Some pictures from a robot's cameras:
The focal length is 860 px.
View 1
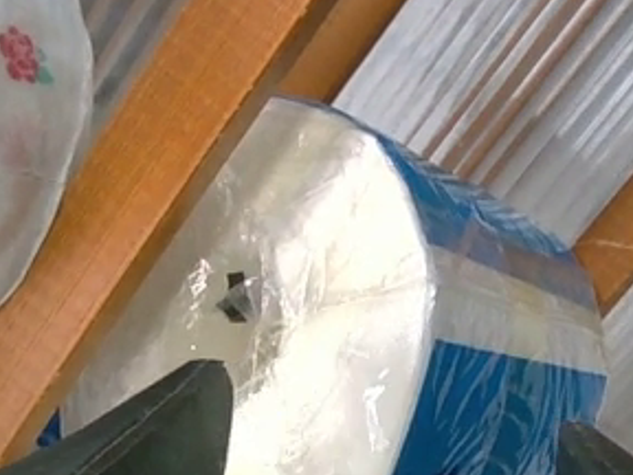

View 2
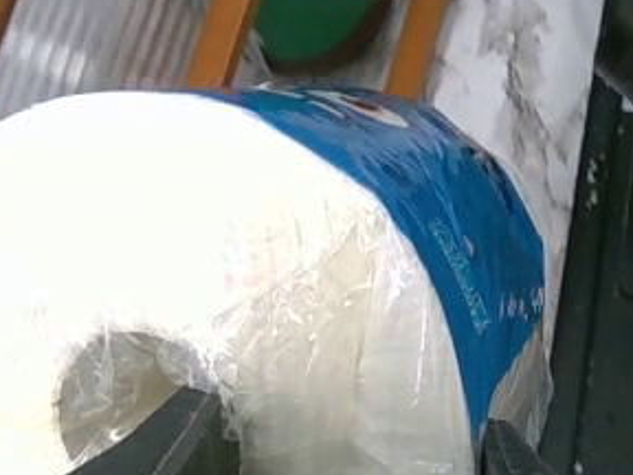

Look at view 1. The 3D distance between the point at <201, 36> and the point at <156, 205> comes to 3.1 cm.
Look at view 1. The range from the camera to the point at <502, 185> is 43.6 cm.
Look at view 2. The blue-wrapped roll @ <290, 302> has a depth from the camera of 12.7 cm.
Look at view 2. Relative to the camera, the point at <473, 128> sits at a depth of 51.8 cm.
